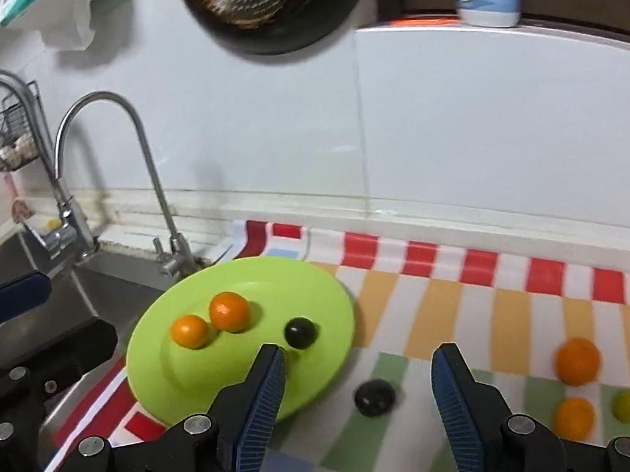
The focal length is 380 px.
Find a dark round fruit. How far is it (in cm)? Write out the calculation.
Position in the image: (375, 397)
Endpoints: (355, 404), (395, 391)
Apparent span = sqrt((395 - 355)^2 + (404 - 391)^2) = 42 px
Physical span ≈ 3.0 cm
Depth = focal length * physical span / apparent span = 380 * 3.0 / 42 = 27.1 cm
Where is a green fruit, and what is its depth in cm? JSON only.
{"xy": [629, 406], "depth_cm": 21.6}
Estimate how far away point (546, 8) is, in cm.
29.9
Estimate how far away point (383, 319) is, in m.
0.352
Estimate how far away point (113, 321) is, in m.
0.399
